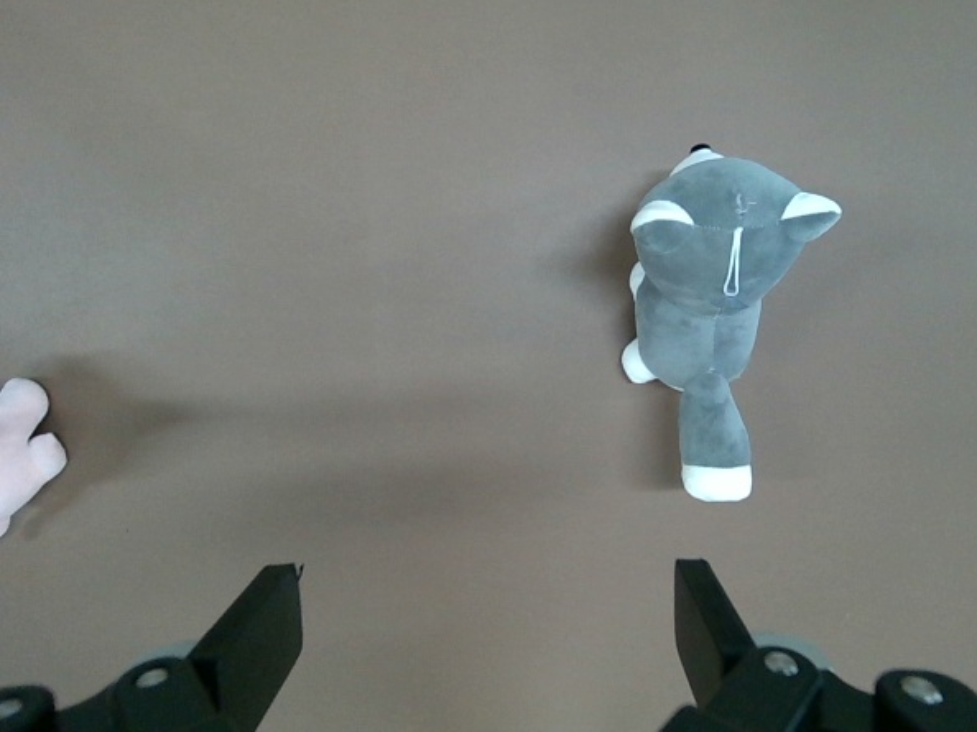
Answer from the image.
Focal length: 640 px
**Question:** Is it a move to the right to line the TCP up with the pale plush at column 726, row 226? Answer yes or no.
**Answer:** Yes

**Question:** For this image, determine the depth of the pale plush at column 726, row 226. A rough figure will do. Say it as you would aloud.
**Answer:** Forty-two centimetres

